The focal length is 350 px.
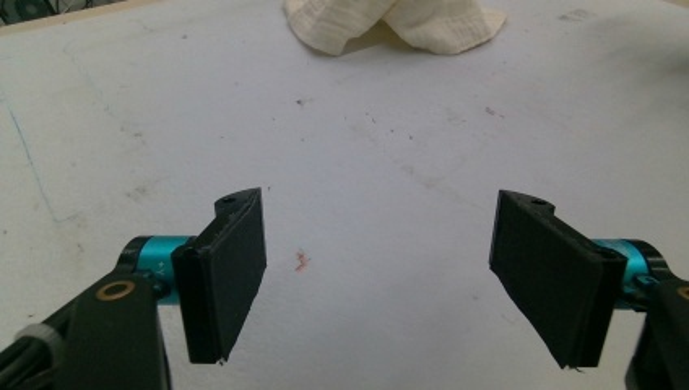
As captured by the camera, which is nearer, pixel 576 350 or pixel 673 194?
pixel 576 350

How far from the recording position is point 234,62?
30.7 centimetres

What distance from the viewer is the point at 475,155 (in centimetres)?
24.1

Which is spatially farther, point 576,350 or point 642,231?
point 642,231

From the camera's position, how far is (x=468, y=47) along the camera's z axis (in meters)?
0.339

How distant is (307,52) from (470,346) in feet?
0.903

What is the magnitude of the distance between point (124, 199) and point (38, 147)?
0.084 m

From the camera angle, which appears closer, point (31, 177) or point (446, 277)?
point (446, 277)

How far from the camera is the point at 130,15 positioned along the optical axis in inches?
14.17

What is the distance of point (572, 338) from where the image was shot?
0.073m

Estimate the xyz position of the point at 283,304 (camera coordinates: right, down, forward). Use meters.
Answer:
(-0.029, 0.052, 0.166)

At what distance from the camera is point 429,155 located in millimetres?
239

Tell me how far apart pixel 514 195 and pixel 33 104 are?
0.326m

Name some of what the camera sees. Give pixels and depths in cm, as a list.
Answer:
- cloth (398, 25): 31.7 cm

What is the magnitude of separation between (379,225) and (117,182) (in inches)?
6.25

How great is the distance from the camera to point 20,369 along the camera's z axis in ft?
0.186

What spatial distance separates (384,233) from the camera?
19.6 cm

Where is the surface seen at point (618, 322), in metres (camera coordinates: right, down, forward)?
(0.131, 0.061, 0.168)
